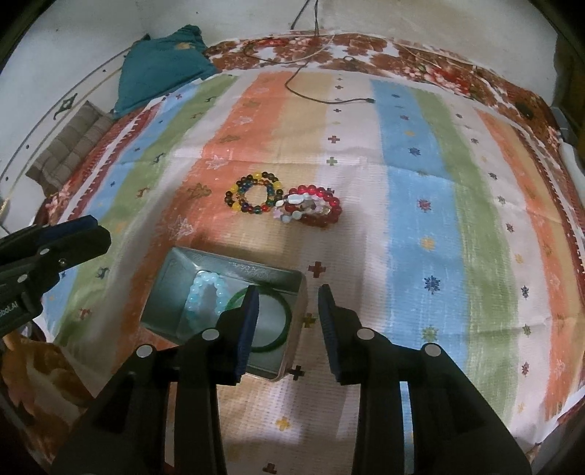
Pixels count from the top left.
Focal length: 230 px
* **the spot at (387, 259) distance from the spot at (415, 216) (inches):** 3.2
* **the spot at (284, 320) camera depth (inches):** 8.7
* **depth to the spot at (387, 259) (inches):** 9.6
